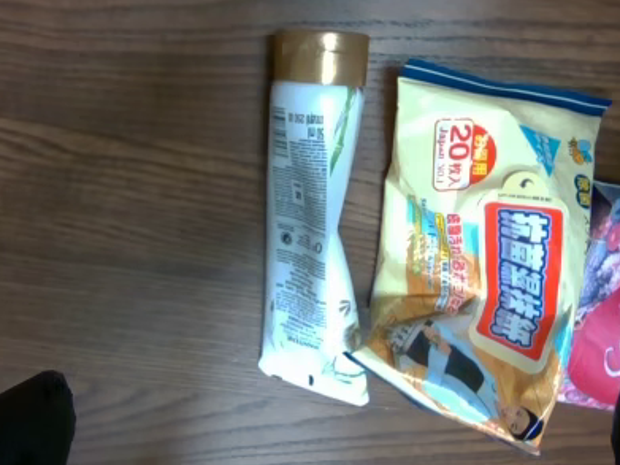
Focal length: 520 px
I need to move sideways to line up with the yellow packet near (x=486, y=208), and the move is three inches right.
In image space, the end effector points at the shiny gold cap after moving up.
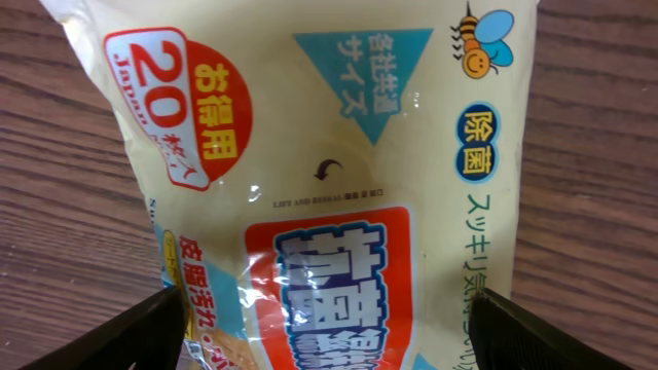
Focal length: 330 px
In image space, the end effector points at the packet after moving up.
